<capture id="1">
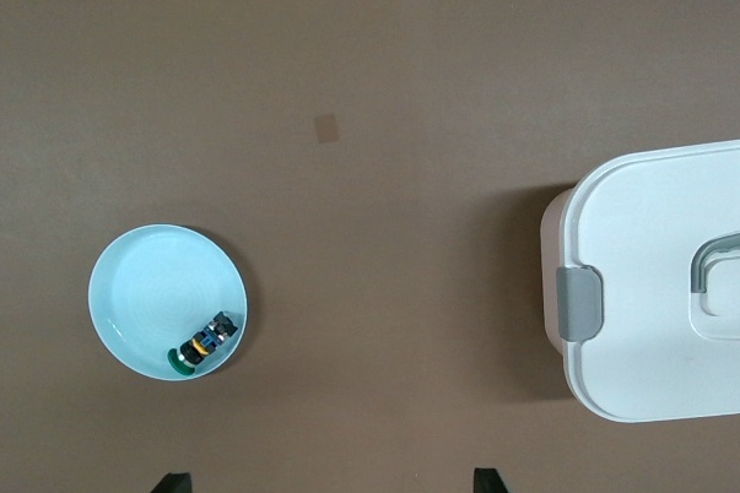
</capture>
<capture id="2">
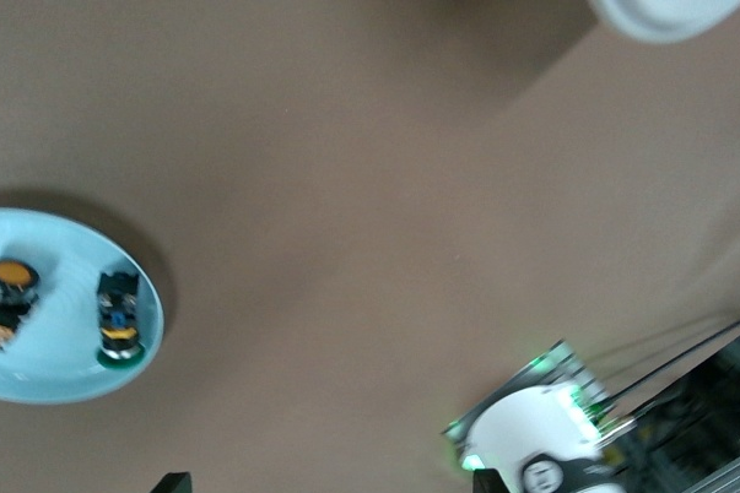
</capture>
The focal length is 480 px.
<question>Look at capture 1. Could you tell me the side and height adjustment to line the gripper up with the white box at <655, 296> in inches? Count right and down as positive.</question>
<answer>[10, -2]</answer>
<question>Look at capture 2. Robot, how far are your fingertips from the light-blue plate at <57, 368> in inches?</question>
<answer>15</answer>
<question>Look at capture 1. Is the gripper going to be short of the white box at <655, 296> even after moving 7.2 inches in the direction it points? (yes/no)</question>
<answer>yes</answer>
